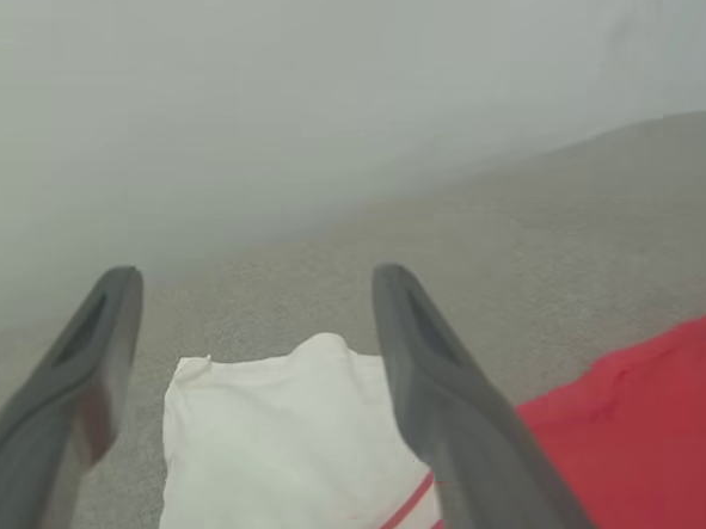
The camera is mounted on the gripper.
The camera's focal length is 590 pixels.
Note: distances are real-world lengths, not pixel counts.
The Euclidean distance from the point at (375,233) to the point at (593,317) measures 5.7 inches.
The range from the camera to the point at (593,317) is 13.4 inches.
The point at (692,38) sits 32.8 inches from the camera.
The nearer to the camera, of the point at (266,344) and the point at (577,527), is the point at (577,527).
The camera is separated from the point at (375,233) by 16.2 inches.
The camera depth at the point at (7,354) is 12.5 inches.
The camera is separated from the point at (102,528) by 9.0 inches.
